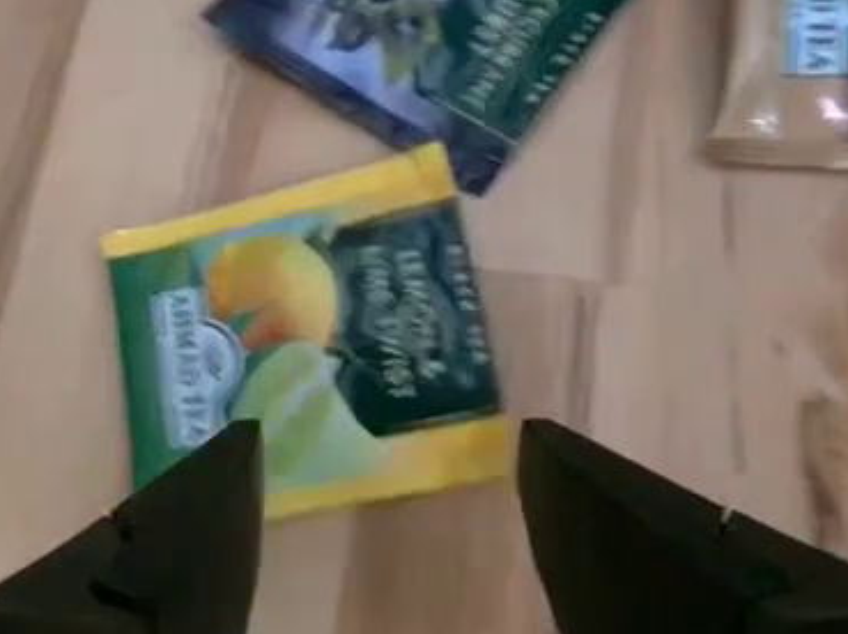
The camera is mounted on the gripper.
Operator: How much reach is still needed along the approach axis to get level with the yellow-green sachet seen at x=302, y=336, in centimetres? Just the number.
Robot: 4.5
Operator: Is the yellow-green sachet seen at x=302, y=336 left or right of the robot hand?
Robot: left
